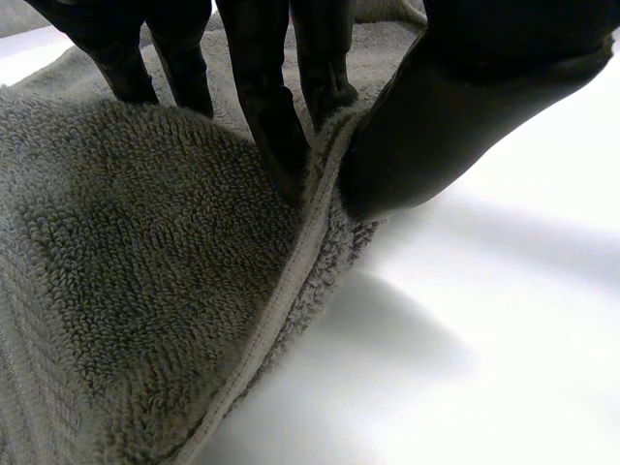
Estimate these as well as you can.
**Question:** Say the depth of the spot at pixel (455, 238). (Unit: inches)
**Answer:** About 6.7 inches.

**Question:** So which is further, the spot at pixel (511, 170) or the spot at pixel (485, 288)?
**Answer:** The spot at pixel (511, 170).

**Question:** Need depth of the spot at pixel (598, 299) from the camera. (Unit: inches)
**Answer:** About 5.9 inches.

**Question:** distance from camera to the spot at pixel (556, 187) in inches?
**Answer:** About 7.2 inches.

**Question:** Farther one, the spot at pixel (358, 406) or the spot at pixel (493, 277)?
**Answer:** The spot at pixel (493, 277).

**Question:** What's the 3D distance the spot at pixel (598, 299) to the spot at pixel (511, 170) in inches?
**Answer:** About 2.9 inches.

